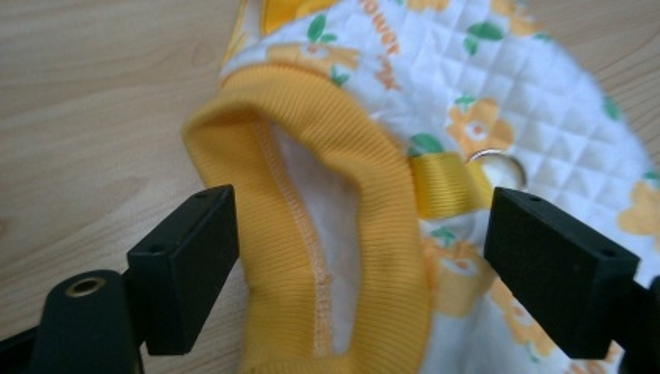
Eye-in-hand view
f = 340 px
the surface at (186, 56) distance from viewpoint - 16.3 cm
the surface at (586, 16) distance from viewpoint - 19.3 cm
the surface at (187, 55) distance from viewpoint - 16.4 cm
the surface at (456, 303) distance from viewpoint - 8.6 cm
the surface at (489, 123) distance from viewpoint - 13.8 cm
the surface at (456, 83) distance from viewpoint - 14.2 cm
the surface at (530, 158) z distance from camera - 13.1 cm
